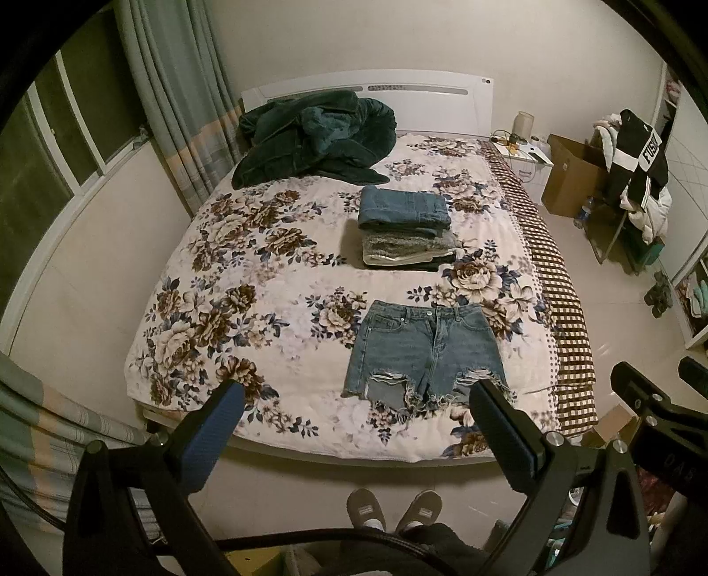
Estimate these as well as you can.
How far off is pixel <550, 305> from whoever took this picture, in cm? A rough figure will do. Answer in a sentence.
Its depth is about 87 cm.

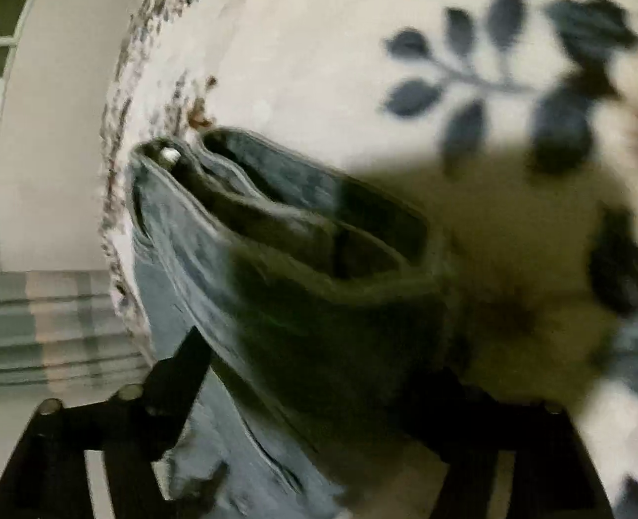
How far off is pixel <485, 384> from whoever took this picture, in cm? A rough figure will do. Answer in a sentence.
Its depth is about 9 cm.

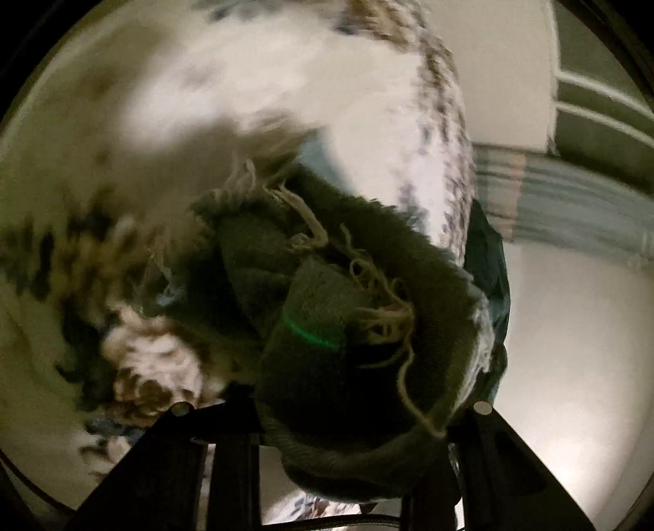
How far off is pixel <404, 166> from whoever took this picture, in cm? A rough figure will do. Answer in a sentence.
Its depth is about 45 cm.

